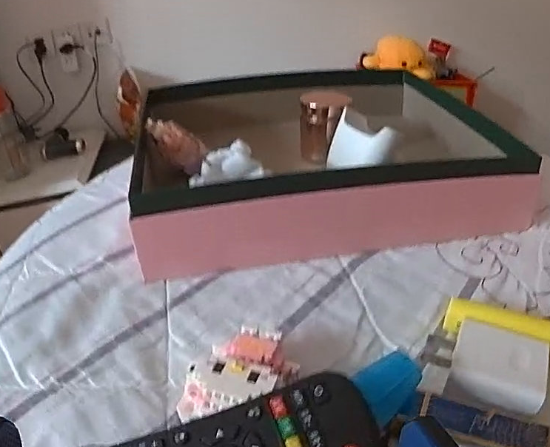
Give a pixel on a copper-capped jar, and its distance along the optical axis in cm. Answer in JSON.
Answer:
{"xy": [321, 123], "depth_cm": 36.8}

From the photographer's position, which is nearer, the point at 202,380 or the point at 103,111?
the point at 202,380

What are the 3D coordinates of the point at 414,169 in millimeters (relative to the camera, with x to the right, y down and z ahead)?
(84, -34, 266)

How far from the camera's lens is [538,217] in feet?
1.046

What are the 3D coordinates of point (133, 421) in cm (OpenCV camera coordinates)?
(-6.1, 8.6, 17.9)

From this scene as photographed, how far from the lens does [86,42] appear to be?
1.174m

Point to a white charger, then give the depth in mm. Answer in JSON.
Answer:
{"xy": [499, 368], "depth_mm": 181}

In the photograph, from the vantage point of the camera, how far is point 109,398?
18.9cm

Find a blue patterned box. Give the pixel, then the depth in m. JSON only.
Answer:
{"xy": [491, 438], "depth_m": 0.157}

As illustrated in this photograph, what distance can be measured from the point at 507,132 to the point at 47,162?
1.129 m

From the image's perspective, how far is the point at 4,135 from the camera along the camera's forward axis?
0.995m

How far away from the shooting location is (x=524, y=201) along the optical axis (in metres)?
0.293

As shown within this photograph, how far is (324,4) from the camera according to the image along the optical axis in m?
1.255

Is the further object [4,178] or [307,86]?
[4,178]

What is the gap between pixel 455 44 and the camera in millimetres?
1382

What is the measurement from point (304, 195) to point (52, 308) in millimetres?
161

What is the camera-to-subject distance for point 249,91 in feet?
1.478

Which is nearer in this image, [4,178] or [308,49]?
[4,178]

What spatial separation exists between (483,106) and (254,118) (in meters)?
1.361

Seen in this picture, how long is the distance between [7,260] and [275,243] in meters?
0.198

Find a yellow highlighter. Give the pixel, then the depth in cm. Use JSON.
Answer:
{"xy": [536, 334], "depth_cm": 19.7}
